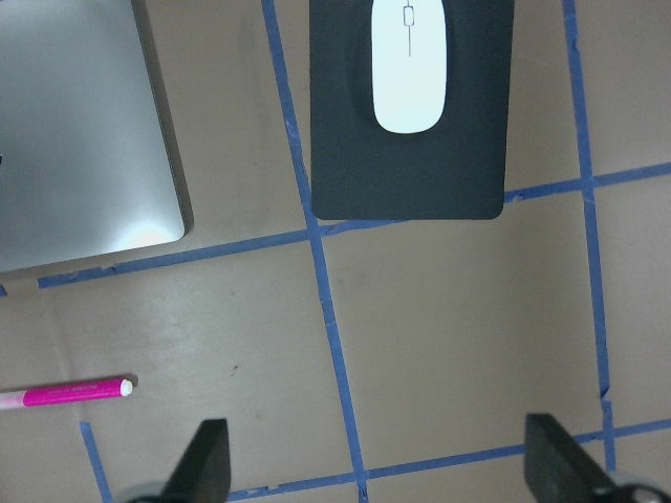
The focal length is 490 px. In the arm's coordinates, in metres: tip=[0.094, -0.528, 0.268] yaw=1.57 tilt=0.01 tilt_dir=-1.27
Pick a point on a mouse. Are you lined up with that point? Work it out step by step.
Mouse: pixel (409, 31)
Spot straight below the gripper: (354, 281)
Gap right in the image ≈ 0.046 m
Gap up in the image ≈ 0.201 m
Image right, in the arm's axes = (cos(yaw), sin(yaw)) = (cos(1.57), sin(1.57)) = (0.001, 1.000)
Image up, in the arm's axes = (-sin(yaw), cos(yaw)) = (-1.000, 0.001)
Move = gap right × image right + gap up × image up = 0.046 × (0.001, 1.000) + 0.201 × (-1.000, 0.001) = (-0.201, 0.046) m
New position = tip + move = (0.094, -0.528) + (-0.201, 0.046) = (-0.107, -0.482) m
Length of the move = √((-0.201)² + 0.046²) = 0.206 m
Lined up (within 0.02 m)? 0.206 ≥ 0.02, so no
